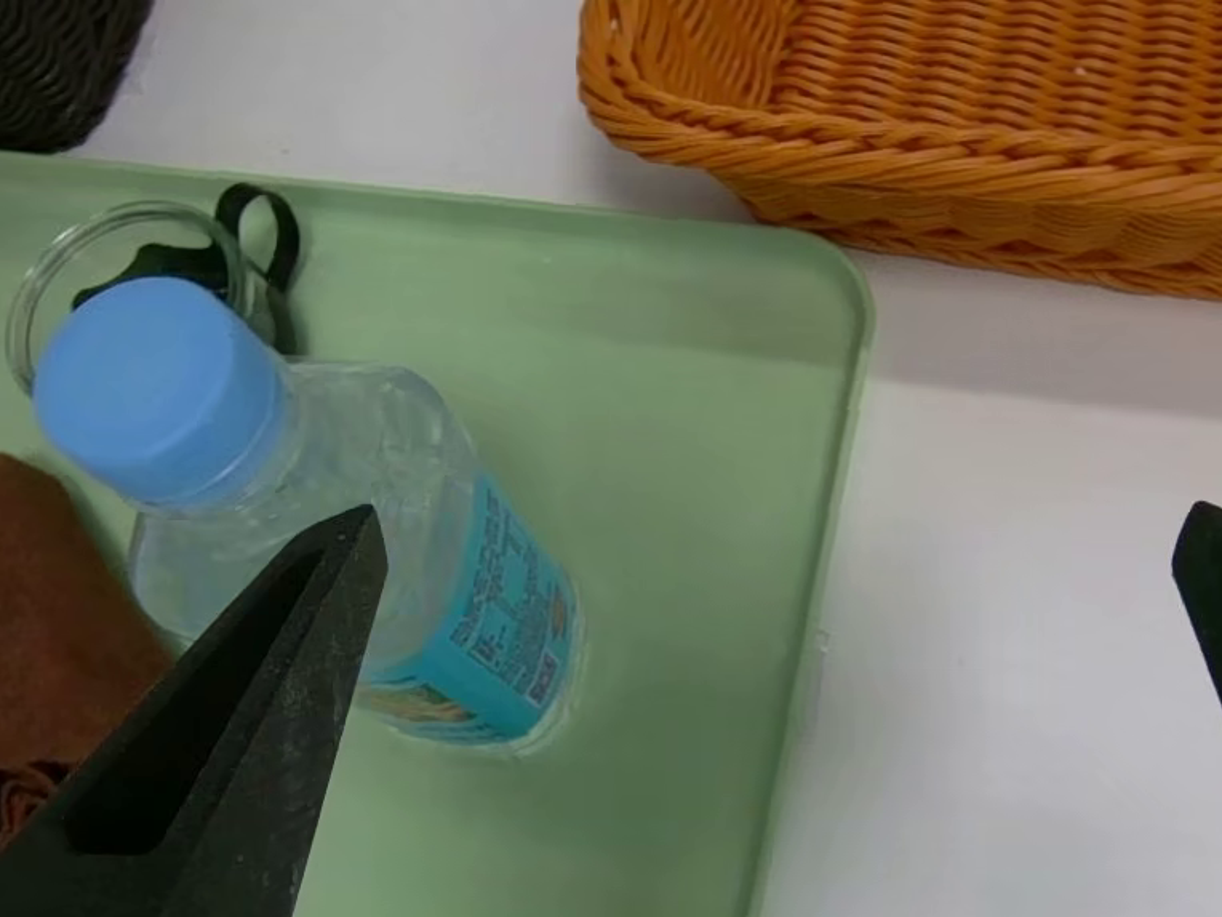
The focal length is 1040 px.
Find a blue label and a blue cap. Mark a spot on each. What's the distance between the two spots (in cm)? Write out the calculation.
Blue label: at (467, 693), depth ≈ 23.4 cm
Blue cap: at (155, 394), depth ≈ 14.8 cm
Gap across the image ≈ 5.8 cm
Depth gap = 23.4 - 14.8 = 8.6 cm
Straight-line distance = sqrt(gap across the image^2 + depth gap^2) = sqrt(5.8^2 + 8.6^2) = 10.4 cm
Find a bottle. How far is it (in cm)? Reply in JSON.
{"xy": [248, 442], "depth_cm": 15.6}
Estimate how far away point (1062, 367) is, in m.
0.319
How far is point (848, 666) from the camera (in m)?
0.298
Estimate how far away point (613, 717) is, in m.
0.302
